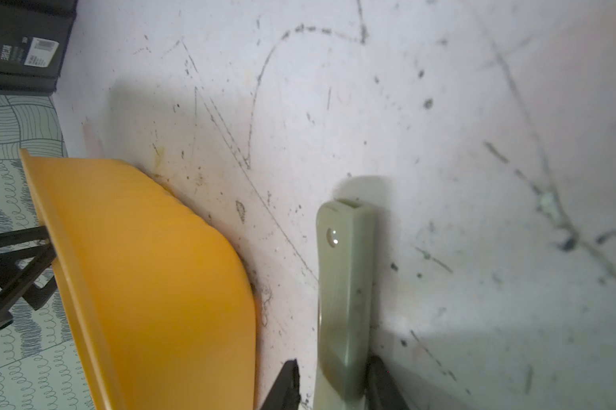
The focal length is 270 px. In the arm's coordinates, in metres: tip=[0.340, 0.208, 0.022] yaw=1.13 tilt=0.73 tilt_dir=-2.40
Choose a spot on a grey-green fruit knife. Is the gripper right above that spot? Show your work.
Grey-green fruit knife: pixel (343, 299)
Where the gripper would land: (331, 375)
Error right in the image ≈ 0.006 m
Error up in the image ≈ 0.030 m
Image right, in the arm's axes = (cos(yaw), sin(yaw)) = (cos(1.13), sin(1.13)) = (0.427, 0.904)
Image up, in the arm's axes = (-sin(yaw), cos(yaw)) = (-0.904, 0.427)
Move = error right × image right + error up × image up = 0.006 × (0.427, 0.904) + 0.030 × (-0.904, 0.427) = (-0.025, 0.018) m
New position = tip + move = (0.340, 0.208) + (-0.025, 0.018) = (0.315, 0.226) m
Distance to move = √((-0.025)² + 0.018²) = 0.031 m
Lined up (within 0.02 m)? 0.031 ≥ 0.02, so no
